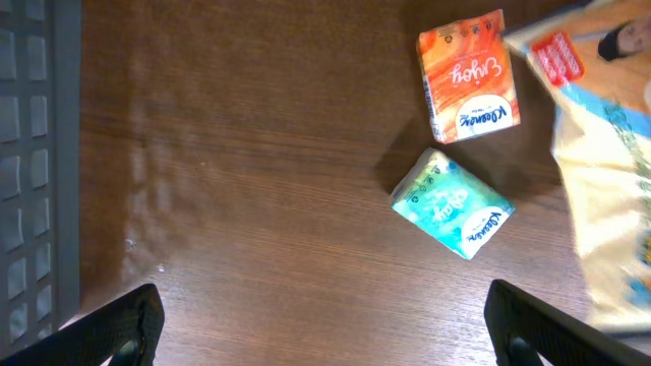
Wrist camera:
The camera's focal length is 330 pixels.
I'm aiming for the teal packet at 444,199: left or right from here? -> Confirmed: right.
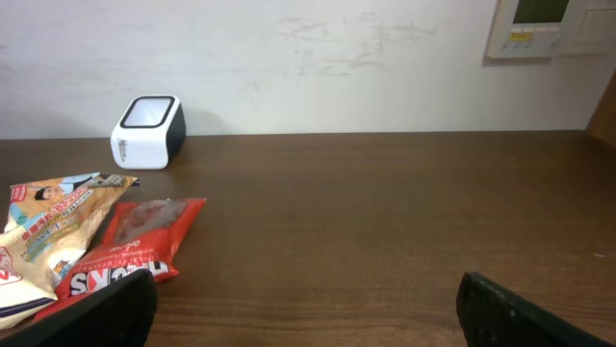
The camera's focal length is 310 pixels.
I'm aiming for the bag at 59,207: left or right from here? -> Confirmed: left.
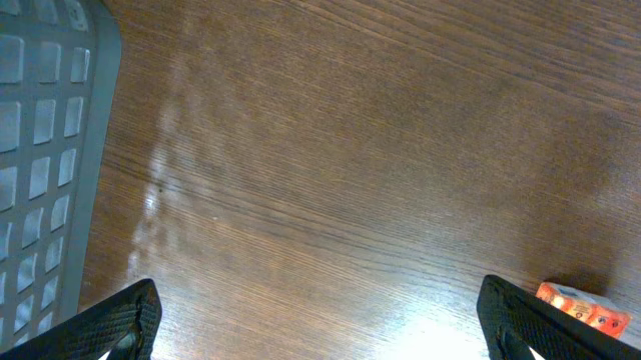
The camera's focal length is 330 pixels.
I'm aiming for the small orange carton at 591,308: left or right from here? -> Confirmed: right.
